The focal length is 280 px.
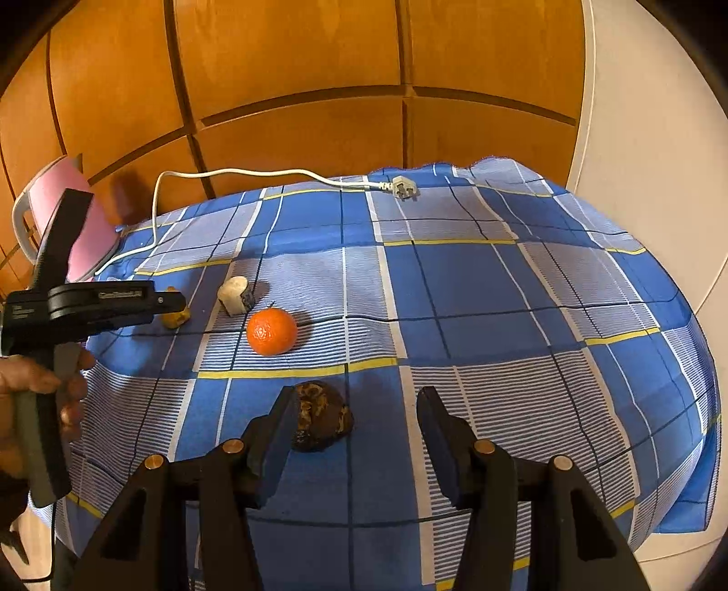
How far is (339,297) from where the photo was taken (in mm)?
248

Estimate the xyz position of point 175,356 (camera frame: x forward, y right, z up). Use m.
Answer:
(0.216, -0.167, -0.035)

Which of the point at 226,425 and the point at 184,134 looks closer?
the point at 226,425

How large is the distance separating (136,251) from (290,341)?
1.223 feet

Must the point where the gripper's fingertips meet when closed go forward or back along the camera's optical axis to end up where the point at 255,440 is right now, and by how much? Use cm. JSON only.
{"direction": "back", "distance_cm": 5.1}

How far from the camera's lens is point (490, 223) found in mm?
320

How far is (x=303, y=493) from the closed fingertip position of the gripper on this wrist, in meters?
0.074

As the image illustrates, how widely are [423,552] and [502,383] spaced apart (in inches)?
4.96

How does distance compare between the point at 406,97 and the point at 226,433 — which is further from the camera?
the point at 406,97

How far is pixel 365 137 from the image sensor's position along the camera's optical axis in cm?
40.4

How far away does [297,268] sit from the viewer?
281 mm

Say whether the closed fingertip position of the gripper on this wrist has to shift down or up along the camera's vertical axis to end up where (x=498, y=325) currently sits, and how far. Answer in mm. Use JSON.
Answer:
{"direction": "up", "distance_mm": 30}

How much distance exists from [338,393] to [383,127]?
432mm

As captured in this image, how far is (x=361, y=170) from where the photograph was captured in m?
0.450

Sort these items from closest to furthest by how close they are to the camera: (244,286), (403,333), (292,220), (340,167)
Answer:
1. (403,333)
2. (244,286)
3. (292,220)
4. (340,167)

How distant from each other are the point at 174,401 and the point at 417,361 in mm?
194

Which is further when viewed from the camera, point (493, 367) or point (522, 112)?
point (522, 112)

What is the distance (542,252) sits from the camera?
278 mm

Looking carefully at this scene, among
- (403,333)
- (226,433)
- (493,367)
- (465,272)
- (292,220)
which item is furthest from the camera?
(292,220)

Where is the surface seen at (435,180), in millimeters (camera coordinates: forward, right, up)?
(407, 126, 225)

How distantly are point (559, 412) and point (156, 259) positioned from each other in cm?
49.5

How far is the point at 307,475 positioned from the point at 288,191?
397 mm

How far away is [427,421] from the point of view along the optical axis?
0.100m

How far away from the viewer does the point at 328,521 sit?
0.408 ft

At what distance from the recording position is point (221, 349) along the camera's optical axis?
219 millimetres

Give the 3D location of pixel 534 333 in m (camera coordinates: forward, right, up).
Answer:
(0.206, 0.151, -0.014)

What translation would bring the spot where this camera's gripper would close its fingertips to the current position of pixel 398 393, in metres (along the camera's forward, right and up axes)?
(0.048, 0.025, -0.013)
